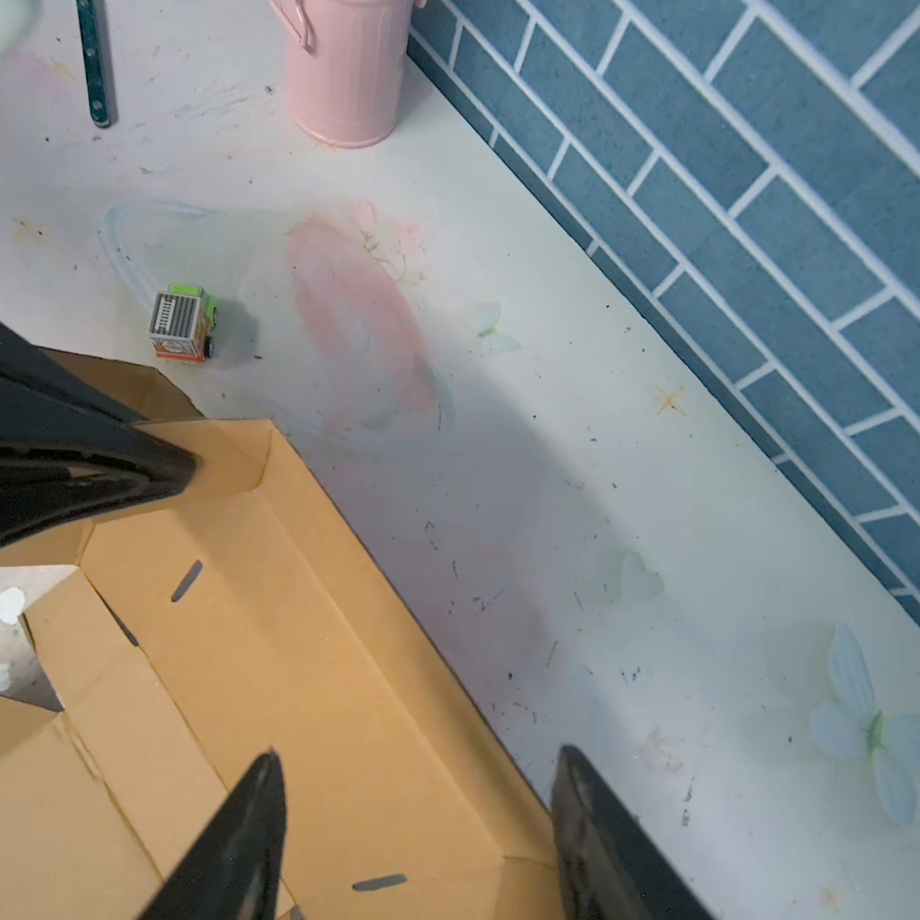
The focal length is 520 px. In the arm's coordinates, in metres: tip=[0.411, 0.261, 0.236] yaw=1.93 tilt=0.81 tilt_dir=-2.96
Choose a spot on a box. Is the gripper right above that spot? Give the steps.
Box: at (226, 637)
Going straight down, the gripper lands at: (355, 724)
Offset right in the picture ≈ -0.053 m
Offset up in the picture ≈ 0.030 m
Picture right, in the arm's axes = (cos(yaw), sin(yaw)) = (cos(1.93), sin(1.93)) = (-0.352, 0.936)
Picture up, in the arm's axes = (-sin(yaw), cos(yaw)) = (-0.936, -0.352)
Move = offset right · picture right + offset up · picture up = -0.053 · (-0.352, 0.936) + 0.030 · (-0.936, -0.352) = (-0.009, -0.060) m
Goal = tip + move = (0.411, 0.261) + (-0.009, -0.060) = (0.402, 0.201) m
Length of the move = √((-0.009)² + (-0.060)²) = 0.061 m
Lined up (within 0.02 m)? 0.061 ≥ 0.02, so no
